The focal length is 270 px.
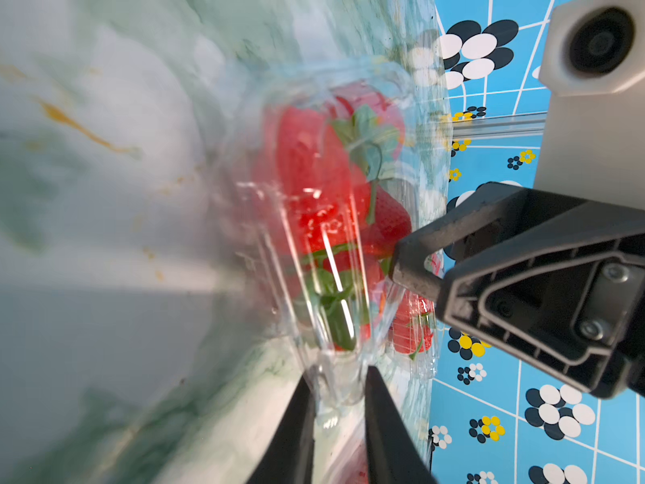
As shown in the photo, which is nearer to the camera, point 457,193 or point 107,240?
point 107,240

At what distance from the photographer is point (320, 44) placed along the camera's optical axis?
12.7 cm

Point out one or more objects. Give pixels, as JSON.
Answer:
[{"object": "held container", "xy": [353, 75]}]

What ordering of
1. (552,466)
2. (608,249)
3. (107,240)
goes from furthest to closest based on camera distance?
(552,466) > (608,249) > (107,240)

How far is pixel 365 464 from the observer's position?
9.22 inches

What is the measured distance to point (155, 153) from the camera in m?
0.070

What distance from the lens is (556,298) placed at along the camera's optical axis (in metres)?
0.101

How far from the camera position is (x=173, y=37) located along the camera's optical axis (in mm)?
71

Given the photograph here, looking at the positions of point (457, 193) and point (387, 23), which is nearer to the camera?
point (387, 23)

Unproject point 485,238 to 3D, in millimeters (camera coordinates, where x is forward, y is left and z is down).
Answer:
(128, -80, -2)

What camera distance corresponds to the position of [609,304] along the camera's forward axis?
0.304ft

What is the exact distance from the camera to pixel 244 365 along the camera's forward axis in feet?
0.344

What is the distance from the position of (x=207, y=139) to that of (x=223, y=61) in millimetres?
24

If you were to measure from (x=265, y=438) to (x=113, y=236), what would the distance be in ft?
0.329

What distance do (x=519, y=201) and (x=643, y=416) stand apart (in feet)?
2.336

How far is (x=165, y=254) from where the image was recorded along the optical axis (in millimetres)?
75

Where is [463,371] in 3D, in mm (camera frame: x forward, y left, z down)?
(666, -350, 297)

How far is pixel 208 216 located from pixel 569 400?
31.13 inches
